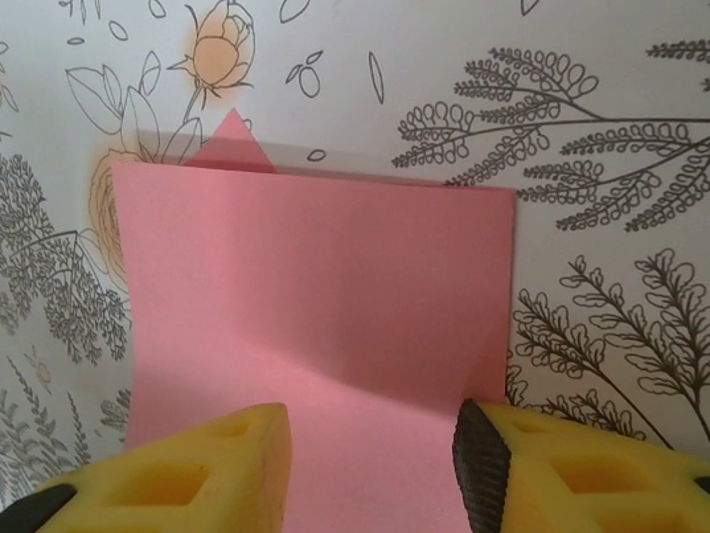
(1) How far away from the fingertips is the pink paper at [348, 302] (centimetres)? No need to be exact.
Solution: 2
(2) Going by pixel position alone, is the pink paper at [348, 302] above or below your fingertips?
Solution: above
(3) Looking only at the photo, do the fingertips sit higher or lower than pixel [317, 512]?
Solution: higher
